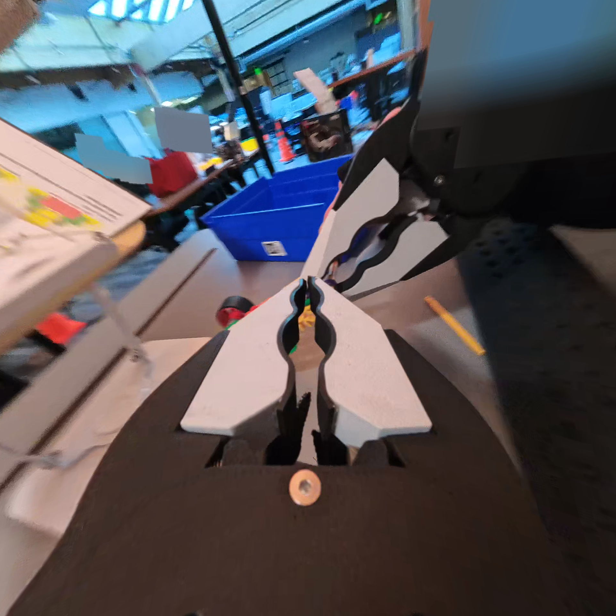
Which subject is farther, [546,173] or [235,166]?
[235,166]

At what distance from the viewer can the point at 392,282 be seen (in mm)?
177

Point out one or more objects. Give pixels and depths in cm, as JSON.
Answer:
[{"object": "stand", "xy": [49, 216], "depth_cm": 26.2}, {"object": "blue bin", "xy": [266, 229], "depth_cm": 43.0}, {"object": "grey table", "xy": [199, 283], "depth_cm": 53.0}, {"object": "loose yellow rod", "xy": [453, 325], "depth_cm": 25.4}]

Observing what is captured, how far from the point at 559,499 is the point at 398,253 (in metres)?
0.161

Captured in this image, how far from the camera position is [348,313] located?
4.09 inches

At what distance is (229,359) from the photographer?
0.270ft

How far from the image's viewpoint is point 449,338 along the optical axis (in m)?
0.251

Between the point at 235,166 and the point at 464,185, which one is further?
the point at 235,166

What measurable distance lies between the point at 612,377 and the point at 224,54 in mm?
1685

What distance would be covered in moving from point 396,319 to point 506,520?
0.250 m

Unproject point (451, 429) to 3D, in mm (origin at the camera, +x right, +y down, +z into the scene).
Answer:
(35, 30, 63)

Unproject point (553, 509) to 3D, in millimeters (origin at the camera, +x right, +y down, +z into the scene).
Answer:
(131, 108, 139)

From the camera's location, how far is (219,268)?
549 mm

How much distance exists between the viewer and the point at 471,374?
21.9cm

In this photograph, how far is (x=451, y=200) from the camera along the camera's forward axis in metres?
0.157

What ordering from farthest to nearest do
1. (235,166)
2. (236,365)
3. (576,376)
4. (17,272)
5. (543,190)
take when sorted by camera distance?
1. (235,166)
2. (543,190)
3. (17,272)
4. (576,376)
5. (236,365)

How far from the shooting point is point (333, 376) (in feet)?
0.253

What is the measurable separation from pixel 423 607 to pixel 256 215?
16.94 inches
